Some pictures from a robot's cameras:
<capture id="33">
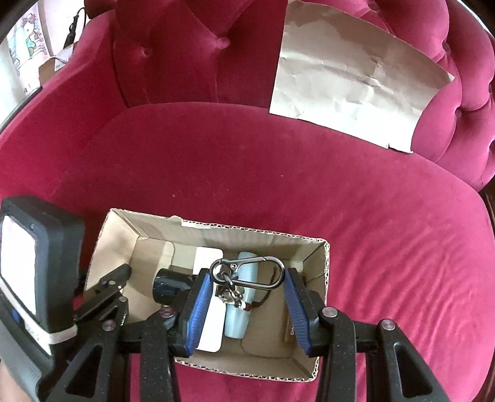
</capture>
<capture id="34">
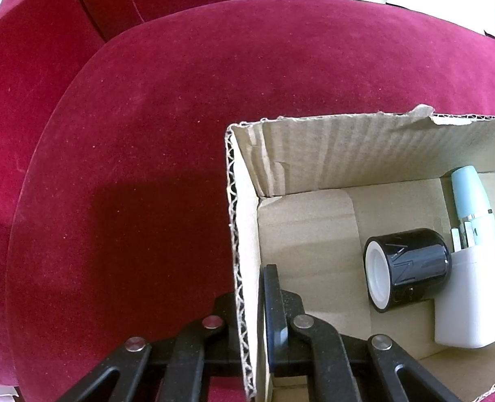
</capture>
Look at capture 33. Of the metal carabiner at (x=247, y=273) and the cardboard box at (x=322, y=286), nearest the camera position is the cardboard box.
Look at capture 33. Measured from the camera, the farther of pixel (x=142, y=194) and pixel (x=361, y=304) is pixel (x=142, y=194).
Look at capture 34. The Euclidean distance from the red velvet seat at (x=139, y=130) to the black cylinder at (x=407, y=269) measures 0.20 m.
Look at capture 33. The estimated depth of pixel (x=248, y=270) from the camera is 0.19 m.
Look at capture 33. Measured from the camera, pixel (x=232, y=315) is 0.17 m away.
